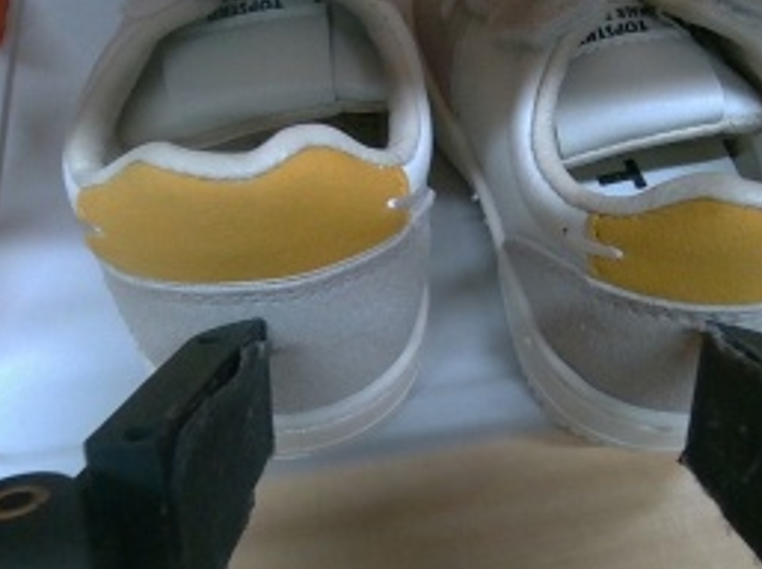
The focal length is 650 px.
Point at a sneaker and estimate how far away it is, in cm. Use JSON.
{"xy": [226, 170], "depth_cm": 9.3}
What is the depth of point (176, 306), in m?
0.09
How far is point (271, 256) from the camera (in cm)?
10.7
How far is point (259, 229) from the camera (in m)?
0.10
